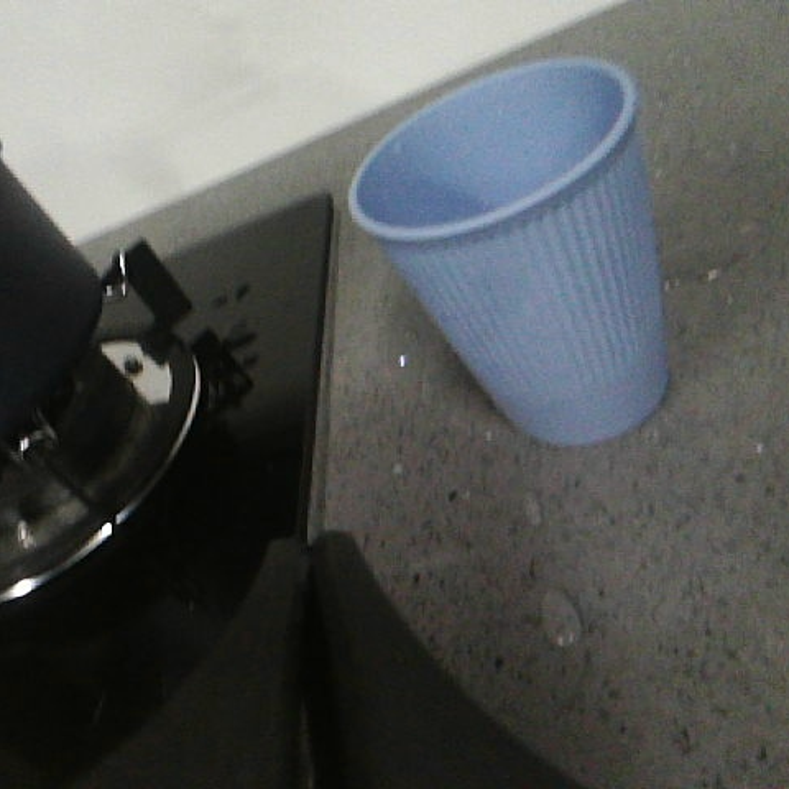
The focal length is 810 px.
Relative to the jaws and in their own frame, the light-blue cup is four centimetres right, three centimetres up and ten centimetres forward.
